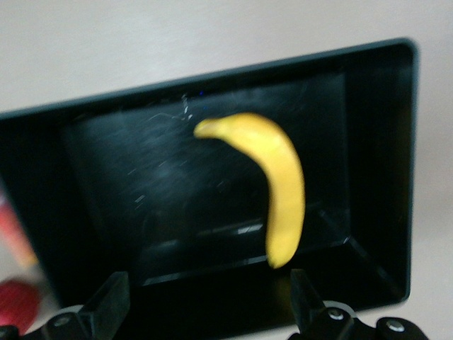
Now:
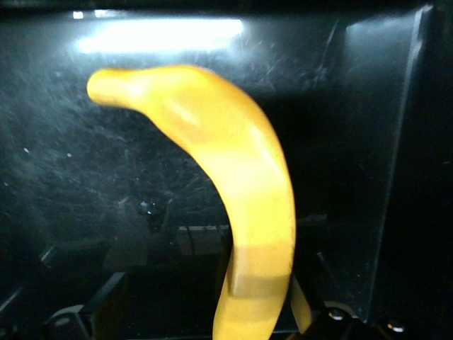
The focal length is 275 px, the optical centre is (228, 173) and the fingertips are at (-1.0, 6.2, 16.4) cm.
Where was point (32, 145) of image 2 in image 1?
[162, 162]
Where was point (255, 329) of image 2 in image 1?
[290, 235]
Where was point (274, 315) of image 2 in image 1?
[299, 227]
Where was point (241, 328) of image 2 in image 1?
[283, 236]
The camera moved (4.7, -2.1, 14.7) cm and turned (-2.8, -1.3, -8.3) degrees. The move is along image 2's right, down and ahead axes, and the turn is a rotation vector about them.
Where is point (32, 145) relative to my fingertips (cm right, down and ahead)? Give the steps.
Match in image 1: (162, 162)
Lens distortion: small
With the camera's turn undone = (162, 162) rotated by (2.8, 1.3, 8.3) degrees = (172, 140)
Parallax in x = 172 - 32 = 140 px
Pixels from centre = 172 - 228 = -56 px
Depth = (focal length * move right - pixels from centre * move ahead) / parallax = (275 * 4.7 - (-56) * 14.7) / 140 = (1292.5 - (-823.2)) / 140 = 2115.7 / 140 = 15.1 cm
Right of the camera = (x - centre x) * depth / focal length = (32 - 228) * 15.1 / 275 = -10.8 cm
Down from the camera = (y - centre y) * depth / focal length = (145 - 173) * 15.1 / 275 = -1.5 cm
From the fingertips = (right, down, depth) - fingertips = (-10.8, -1.5, 15.1) - (-1.0, 6.2, 16.4) = (-9.8, -7.7, -1.3) cm
Between the fingers? no
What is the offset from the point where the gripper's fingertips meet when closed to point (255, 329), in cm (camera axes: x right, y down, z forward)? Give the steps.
Match in image 1: (290, 235)
Lens distortion: small
With the camera's turn undone = (290, 235) rotated by (2.8, 1.3, 8.3) degrees = (287, 230)
Parallax in y = 230 - 329 = -99 px
Pixels from centre = 230 - 173 = 57 px
Depth = (focal length * move down - pixels from centre * move ahead) / parallax = (275 * (-2.1) - 57 * 14.7) / (-99) = (-577.5 - 837.9) / (-99) = -1415.4 / (-99) = 14.3 cm
Right of the camera = (x - centre x) * depth / focal length = (255 - 228) * 14.3 / 275 = 1.4 cm
Down from the camera = (y - centre y) * depth / focal length = (329 - 173) * 14.3 / 275 = 8.1 cm
From the fingertips = (right, down, depth) - fingertips = (1.4, 8.1, 14.3) - (-1.0, 6.2, 16.4) = (2.4, 1.9, -2.1) cm
Between the fingers? no
